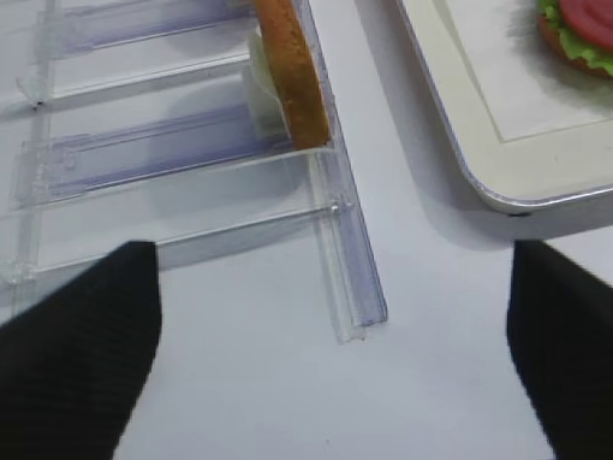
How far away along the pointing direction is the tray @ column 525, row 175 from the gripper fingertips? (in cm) 18.2 centimeters.
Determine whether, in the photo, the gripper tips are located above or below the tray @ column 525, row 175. Below.
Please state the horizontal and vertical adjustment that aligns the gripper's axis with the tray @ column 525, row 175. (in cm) Right by 10.3 centimeters, down by 5.9 centimeters.
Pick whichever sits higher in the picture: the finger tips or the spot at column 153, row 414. The finger tips.
